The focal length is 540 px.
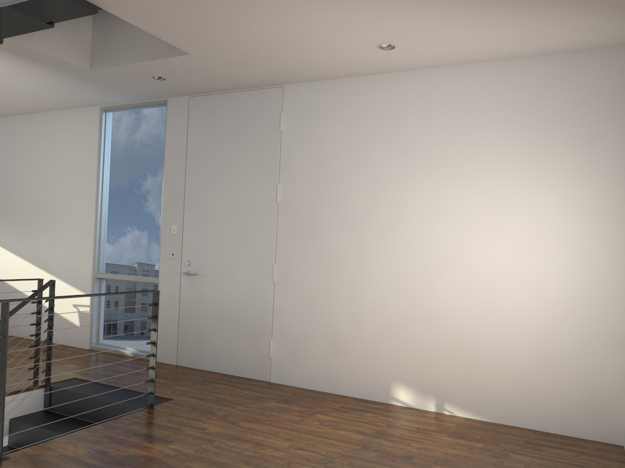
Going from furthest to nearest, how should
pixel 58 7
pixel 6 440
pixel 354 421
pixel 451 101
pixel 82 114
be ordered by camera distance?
pixel 82 114, pixel 6 440, pixel 451 101, pixel 354 421, pixel 58 7

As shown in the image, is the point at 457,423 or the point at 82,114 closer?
the point at 457,423

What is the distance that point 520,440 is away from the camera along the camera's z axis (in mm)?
2965

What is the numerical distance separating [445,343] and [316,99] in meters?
1.90

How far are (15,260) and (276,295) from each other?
3027 millimetres

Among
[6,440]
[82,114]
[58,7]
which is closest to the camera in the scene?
[58,7]

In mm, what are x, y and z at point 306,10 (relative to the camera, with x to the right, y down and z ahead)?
(-32, -1201, 2732)

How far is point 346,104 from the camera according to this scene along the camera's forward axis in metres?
3.76

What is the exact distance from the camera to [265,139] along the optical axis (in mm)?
4049

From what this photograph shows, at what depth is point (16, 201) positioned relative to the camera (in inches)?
212

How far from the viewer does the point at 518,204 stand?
10.6ft

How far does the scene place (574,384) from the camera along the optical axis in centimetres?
307

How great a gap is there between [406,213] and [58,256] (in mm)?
3375

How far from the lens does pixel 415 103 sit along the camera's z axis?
3.53 metres

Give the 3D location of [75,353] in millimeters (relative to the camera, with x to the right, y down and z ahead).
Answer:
(-2053, 910, 4685)

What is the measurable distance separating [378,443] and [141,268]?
276 centimetres

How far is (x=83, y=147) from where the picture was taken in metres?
4.95

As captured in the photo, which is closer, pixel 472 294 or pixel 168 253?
pixel 472 294

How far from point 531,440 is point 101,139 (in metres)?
4.18

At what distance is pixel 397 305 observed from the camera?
356cm

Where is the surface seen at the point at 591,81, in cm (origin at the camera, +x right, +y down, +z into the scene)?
(158, -95, 306)

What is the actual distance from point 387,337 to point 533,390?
93cm

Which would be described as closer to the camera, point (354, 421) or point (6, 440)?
point (354, 421)
